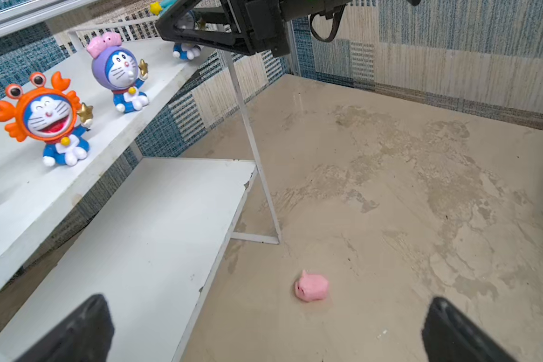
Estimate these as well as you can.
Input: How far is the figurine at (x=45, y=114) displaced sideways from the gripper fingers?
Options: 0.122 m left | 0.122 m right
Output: 0.122 m left
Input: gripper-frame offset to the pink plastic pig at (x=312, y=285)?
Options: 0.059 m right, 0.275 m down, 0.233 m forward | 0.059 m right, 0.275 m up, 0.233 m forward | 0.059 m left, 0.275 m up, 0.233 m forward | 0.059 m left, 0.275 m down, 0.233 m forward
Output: 0.059 m right, 0.275 m down, 0.233 m forward
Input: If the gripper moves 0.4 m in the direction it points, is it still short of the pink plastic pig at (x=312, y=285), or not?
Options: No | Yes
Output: No
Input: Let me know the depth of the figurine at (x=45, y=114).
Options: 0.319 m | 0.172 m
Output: 0.172 m
